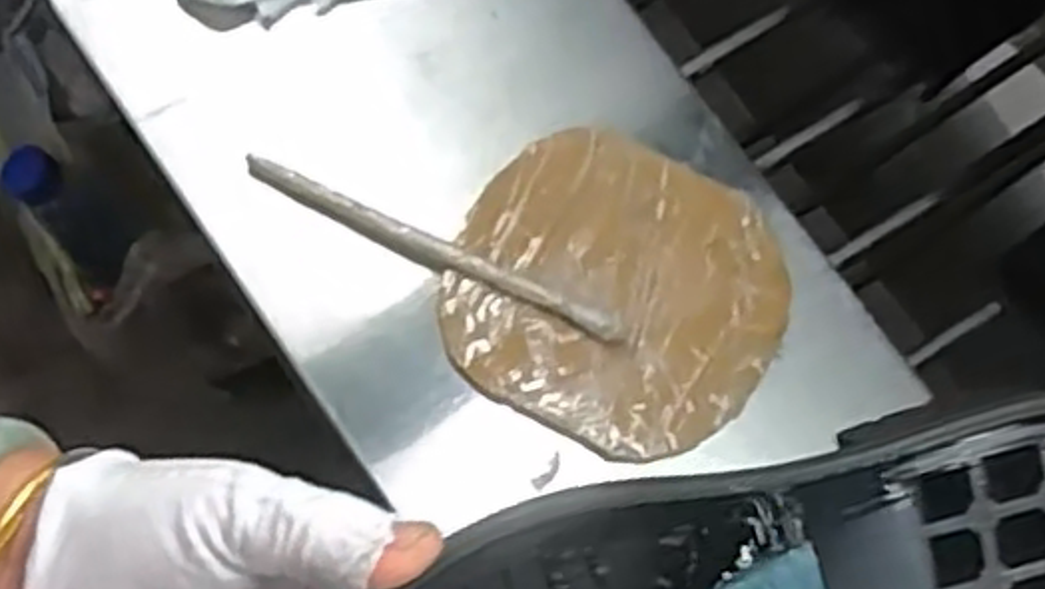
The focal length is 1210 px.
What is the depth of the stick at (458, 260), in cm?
57.2
